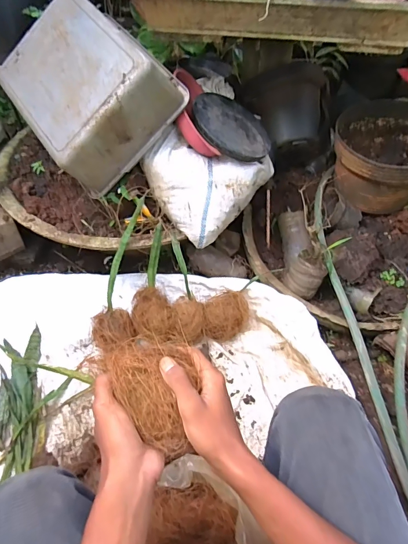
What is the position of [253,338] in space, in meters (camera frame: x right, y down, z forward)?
(0.122, 0.164, 0.875)

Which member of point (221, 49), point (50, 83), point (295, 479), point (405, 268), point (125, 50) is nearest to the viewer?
point (295, 479)

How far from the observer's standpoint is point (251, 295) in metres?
0.870

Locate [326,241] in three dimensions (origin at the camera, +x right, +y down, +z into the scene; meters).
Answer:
(0.321, -0.080, 0.934)

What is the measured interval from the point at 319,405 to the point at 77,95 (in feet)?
2.213

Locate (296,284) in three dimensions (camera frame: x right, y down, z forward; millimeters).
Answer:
(224, 30, 863)

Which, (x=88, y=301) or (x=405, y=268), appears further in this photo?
(x=405, y=268)

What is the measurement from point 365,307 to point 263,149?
455 mm

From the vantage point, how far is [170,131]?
767mm

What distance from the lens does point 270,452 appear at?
1.415ft

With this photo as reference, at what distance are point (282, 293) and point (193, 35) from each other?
0.578m

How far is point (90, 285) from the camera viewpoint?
0.883 meters

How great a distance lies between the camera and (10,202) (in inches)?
34.09

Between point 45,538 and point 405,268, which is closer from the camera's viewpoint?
point 45,538

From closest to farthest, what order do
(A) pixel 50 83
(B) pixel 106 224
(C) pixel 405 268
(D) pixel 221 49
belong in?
(A) pixel 50 83, (B) pixel 106 224, (C) pixel 405 268, (D) pixel 221 49

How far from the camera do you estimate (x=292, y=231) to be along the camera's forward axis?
39.49 inches

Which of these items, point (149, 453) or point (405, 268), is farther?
point (405, 268)

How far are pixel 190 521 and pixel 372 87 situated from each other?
170.4 centimetres

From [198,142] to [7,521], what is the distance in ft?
2.238

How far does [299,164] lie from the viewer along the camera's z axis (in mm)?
1111

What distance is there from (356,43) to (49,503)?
2.829 feet

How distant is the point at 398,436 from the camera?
0.705 metres

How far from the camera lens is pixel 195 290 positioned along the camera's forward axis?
88.9cm
